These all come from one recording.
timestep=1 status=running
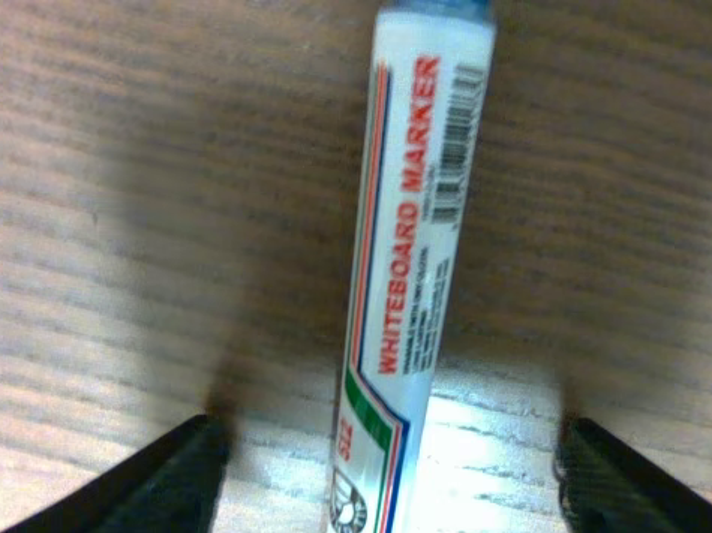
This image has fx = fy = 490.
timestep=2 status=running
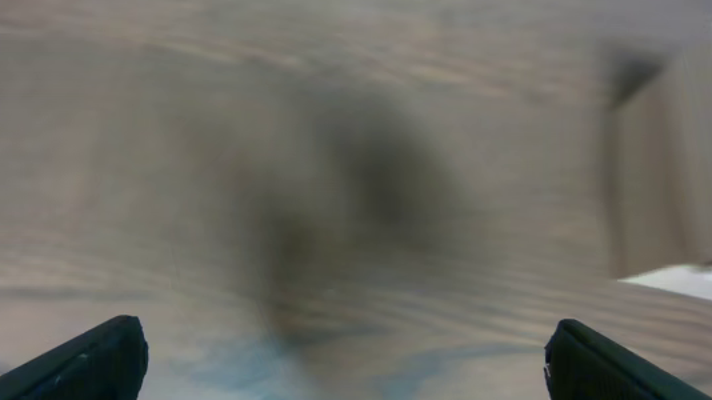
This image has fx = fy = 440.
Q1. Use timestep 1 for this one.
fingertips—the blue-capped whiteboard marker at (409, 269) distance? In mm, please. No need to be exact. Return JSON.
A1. {"value_mm": 43}

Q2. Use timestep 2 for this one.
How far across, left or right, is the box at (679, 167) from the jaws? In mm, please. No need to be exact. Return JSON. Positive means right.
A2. {"right_mm": 195}

